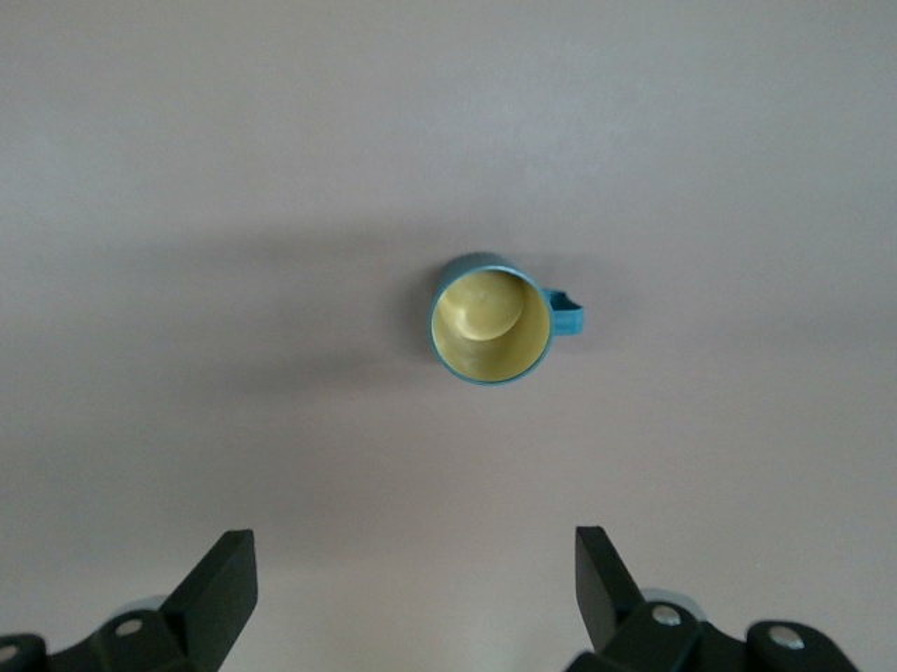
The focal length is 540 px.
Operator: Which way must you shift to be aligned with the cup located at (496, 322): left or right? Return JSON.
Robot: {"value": "right"}
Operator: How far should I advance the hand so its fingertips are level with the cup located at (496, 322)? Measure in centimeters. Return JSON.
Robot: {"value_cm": 29.4}
